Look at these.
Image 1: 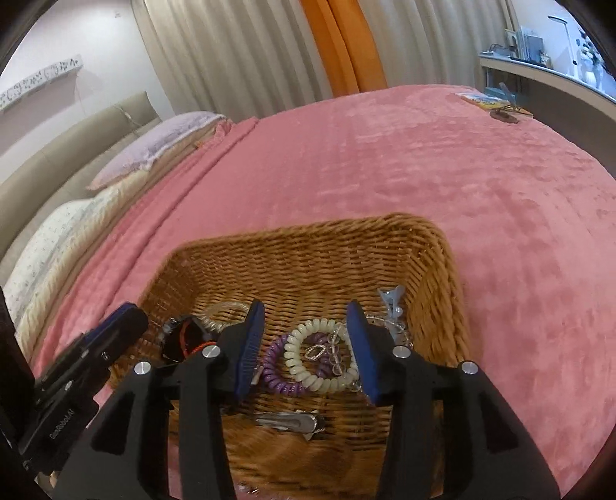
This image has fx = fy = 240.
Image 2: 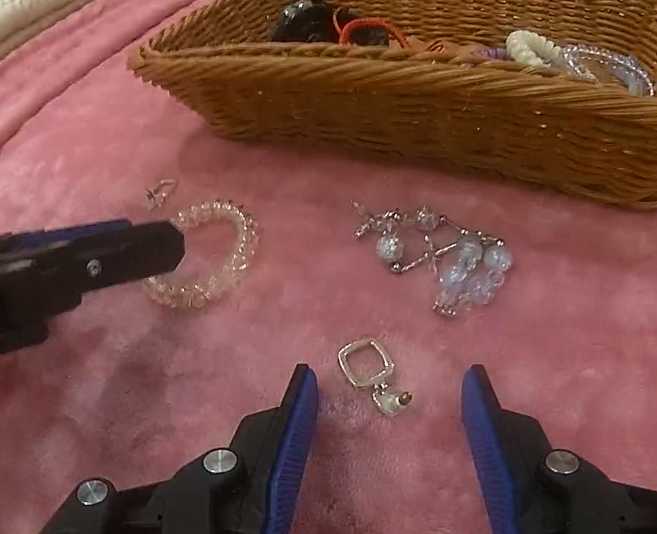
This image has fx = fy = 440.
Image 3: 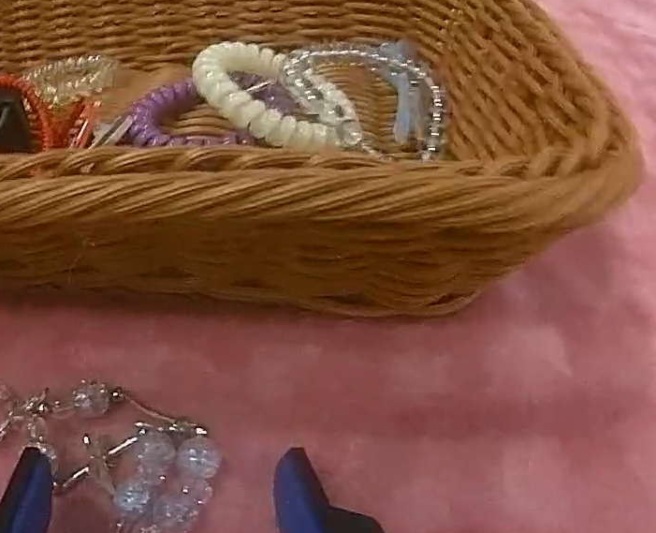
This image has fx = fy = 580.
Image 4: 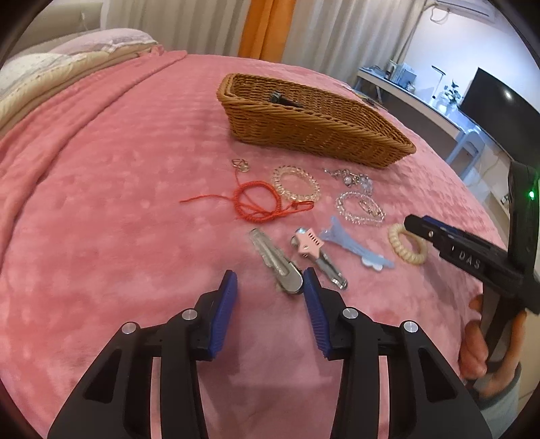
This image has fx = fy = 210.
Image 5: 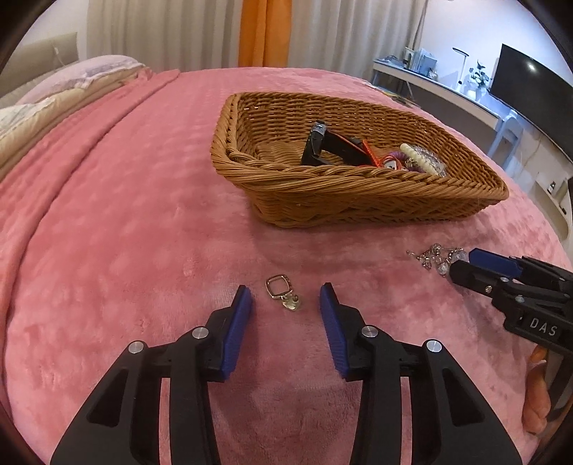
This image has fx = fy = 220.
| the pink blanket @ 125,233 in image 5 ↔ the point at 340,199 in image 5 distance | 155 mm |
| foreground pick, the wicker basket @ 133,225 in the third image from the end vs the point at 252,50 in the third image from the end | the wicker basket @ 133,225 in the third image from the end |
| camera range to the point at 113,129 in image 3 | 166 mm |
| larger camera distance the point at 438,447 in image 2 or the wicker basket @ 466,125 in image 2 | the wicker basket @ 466,125 in image 2 |
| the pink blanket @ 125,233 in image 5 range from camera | 136 mm |
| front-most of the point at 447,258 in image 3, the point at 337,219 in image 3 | the point at 337,219 in image 3 |
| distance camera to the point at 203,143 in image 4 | 220 mm |
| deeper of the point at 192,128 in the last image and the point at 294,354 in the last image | the point at 192,128 in the last image |
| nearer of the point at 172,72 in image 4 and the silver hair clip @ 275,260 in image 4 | the silver hair clip @ 275,260 in image 4 |
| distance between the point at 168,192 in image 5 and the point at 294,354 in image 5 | 161 mm |
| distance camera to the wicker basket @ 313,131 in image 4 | 219 mm |
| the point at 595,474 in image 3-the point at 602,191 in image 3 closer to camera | the point at 602,191 in image 3 |
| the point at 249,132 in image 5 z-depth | 219 mm |
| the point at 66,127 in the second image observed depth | 301 mm |
